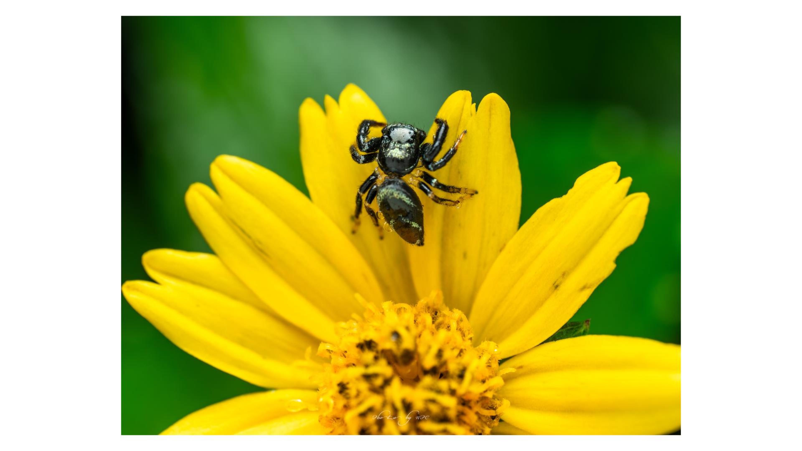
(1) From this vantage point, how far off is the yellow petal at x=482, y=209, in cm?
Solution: 4.8 cm.
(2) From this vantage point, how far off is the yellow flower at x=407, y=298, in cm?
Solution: 5.1 cm.
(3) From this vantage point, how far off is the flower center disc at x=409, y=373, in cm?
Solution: 4.5 cm.
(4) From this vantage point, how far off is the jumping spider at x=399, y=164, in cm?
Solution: 4.8 cm.
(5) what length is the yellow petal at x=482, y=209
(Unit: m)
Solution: 0.011 m.
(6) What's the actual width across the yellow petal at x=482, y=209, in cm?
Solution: 0.4 cm.
